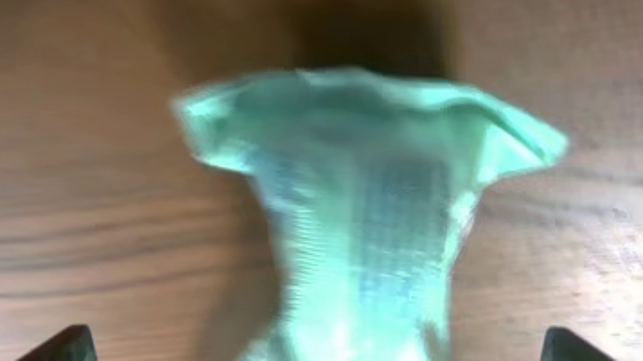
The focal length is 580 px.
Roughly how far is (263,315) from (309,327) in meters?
0.057

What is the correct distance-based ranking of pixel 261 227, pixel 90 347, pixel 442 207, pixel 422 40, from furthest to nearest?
1. pixel 261 227
2. pixel 422 40
3. pixel 442 207
4. pixel 90 347

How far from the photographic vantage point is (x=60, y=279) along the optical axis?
0.186 meters

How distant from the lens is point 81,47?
15.4 centimetres

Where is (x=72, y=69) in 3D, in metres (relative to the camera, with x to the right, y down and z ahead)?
(-0.068, -0.030, 0.157)

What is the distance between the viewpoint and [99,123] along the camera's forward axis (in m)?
0.163

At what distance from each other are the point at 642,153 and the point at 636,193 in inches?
0.45

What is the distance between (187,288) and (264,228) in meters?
0.033

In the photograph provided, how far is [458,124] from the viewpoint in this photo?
0.425 feet

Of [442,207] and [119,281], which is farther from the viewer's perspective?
[119,281]

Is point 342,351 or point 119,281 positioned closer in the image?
point 342,351

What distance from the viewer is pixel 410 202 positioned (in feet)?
0.397

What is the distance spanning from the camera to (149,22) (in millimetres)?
150

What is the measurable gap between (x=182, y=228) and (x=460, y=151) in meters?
0.088

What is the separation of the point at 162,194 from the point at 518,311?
0.360ft

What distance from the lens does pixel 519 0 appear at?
13.9cm

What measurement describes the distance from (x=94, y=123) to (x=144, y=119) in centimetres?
1.5

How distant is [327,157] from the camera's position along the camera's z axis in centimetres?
12.1

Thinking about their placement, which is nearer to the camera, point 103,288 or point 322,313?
point 322,313

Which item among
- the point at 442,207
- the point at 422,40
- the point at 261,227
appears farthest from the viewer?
the point at 261,227

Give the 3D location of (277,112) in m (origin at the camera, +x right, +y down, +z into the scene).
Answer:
(-0.010, -0.016, 0.132)

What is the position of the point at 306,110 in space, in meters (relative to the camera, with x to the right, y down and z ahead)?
(-0.003, -0.016, 0.130)

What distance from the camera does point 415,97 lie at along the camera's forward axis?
5.11 inches
